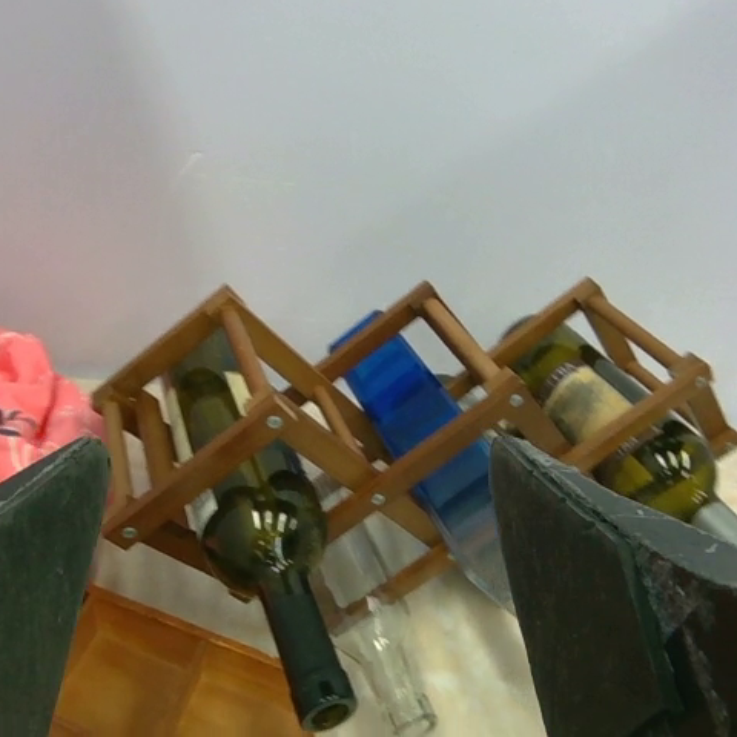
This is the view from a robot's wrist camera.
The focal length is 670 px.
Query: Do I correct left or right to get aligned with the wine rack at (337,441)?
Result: Right
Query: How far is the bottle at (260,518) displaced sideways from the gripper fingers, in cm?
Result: Left 2.0 centimetres
